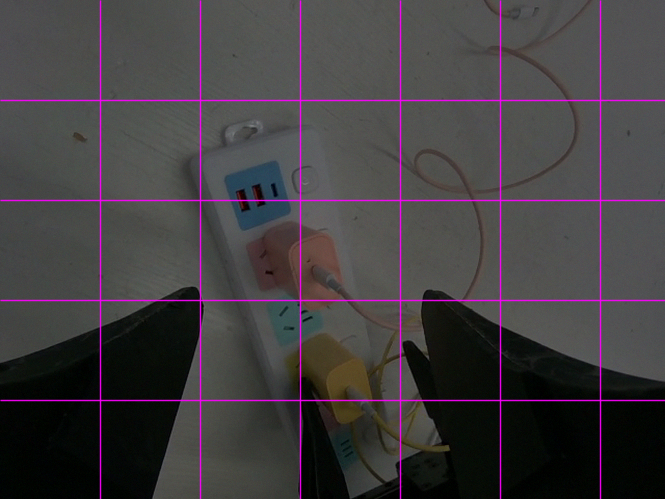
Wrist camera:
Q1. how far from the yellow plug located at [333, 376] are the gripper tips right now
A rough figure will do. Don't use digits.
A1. One hundred thirteen millimetres.

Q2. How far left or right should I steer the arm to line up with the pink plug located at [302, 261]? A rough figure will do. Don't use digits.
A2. Left seven millimetres.

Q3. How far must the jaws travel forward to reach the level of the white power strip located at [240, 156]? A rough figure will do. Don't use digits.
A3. One hundred fourteen millimetres.

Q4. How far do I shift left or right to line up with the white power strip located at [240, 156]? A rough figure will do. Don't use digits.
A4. Left forty-five millimetres.

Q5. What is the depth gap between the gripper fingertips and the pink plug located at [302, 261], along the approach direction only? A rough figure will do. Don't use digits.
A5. Fifty-four millimetres.

